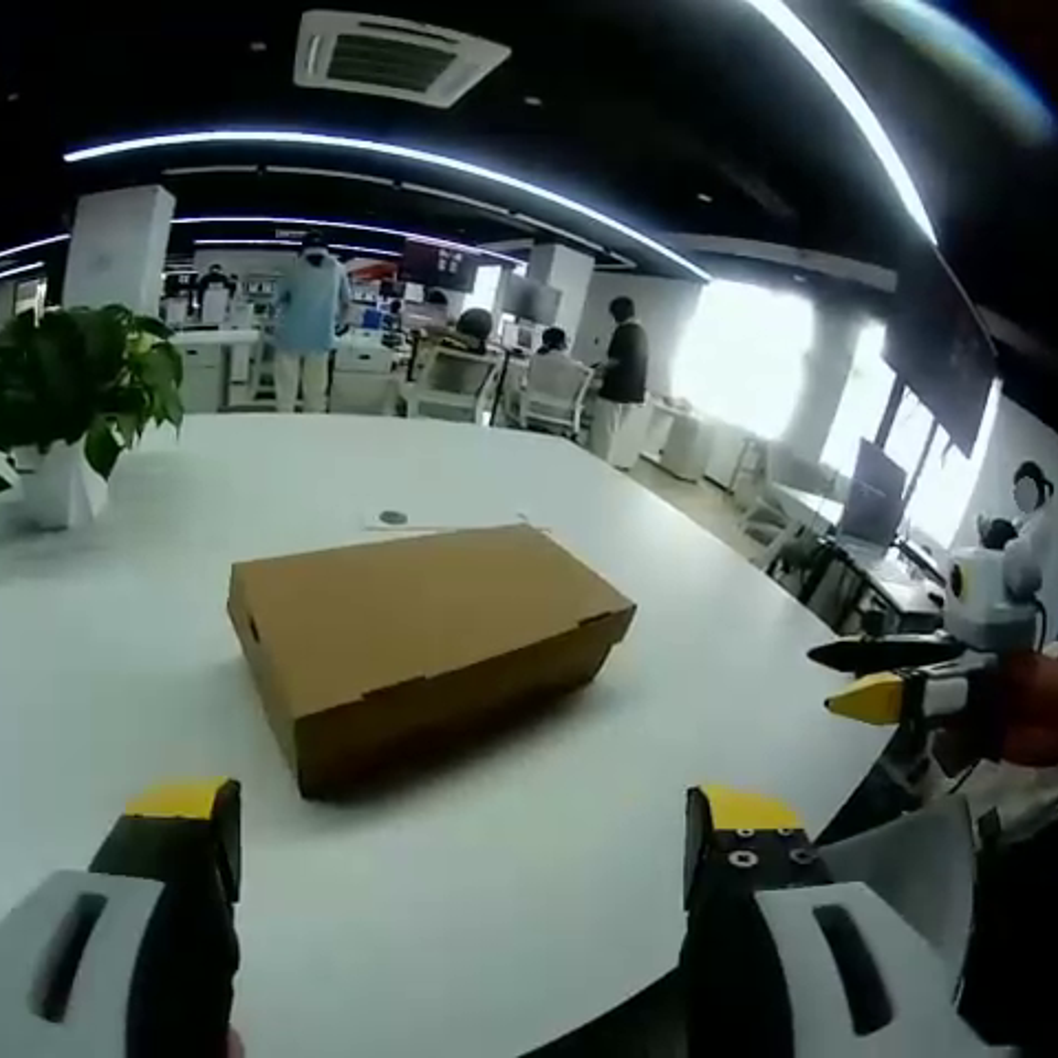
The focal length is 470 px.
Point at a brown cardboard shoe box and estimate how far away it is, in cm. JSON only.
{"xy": [426, 644], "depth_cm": 29.1}
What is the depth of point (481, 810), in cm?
29.3
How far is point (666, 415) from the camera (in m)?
4.237
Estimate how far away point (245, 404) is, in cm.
283.1
